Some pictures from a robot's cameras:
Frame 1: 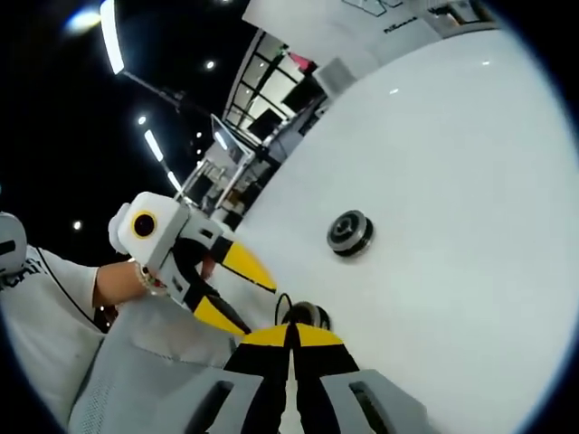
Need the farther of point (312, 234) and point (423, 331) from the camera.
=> point (312, 234)
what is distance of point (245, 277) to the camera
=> 134 millimetres
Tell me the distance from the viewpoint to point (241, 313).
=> 257 millimetres
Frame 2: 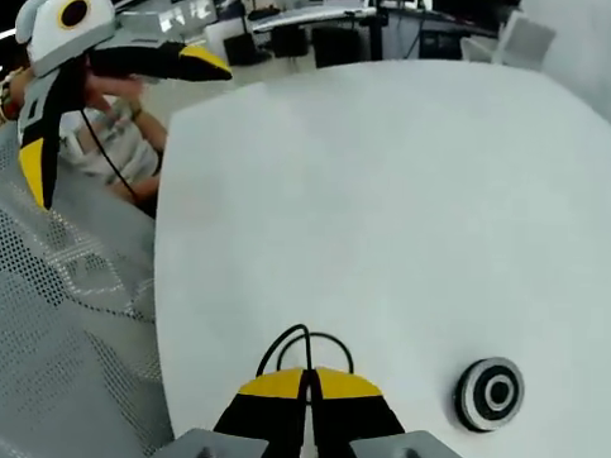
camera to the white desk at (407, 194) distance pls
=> 212 millimetres
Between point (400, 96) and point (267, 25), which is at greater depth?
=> point (267, 25)
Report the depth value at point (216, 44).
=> 2706 millimetres
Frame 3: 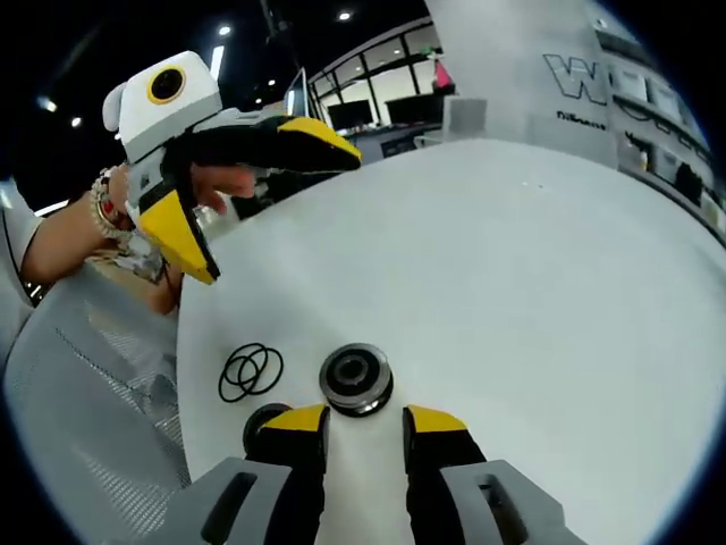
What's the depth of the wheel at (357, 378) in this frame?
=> 123 millimetres
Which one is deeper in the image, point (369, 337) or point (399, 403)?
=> point (369, 337)
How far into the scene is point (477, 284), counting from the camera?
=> 183 millimetres
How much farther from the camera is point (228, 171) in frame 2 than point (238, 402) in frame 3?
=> 113 millimetres
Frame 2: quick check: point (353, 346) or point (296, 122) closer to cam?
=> point (353, 346)
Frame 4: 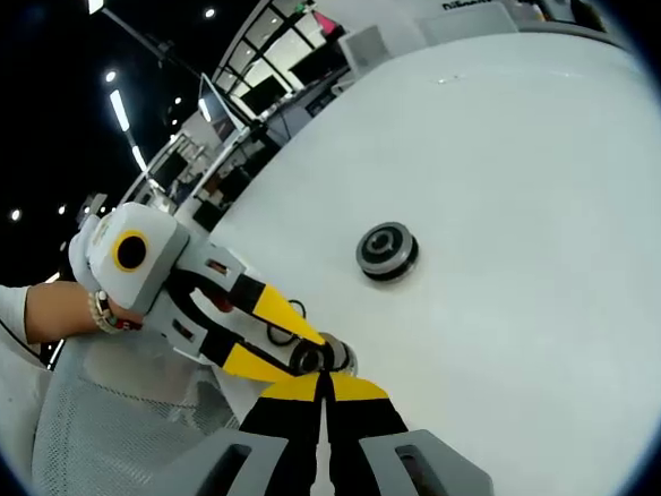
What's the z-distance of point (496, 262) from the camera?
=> 119 millimetres
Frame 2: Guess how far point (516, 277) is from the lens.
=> 150 millimetres
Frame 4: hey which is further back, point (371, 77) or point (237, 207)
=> point (371, 77)
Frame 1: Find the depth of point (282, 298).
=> 203 millimetres
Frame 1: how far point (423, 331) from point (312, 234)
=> 175 millimetres
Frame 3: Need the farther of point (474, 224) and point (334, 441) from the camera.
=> point (474, 224)
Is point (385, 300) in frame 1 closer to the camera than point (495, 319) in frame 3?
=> yep
